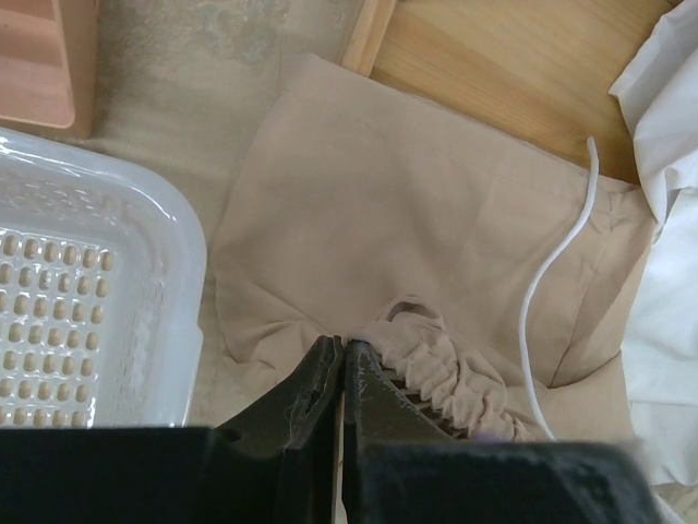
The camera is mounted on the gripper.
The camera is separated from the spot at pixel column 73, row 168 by 17.9 cm.
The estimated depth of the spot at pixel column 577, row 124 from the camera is 37.0 cm.
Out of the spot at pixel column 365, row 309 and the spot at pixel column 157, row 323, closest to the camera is the spot at pixel column 157, row 323.
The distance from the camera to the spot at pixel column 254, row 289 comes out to 30.7 cm.
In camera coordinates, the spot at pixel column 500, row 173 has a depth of 29.3 cm.
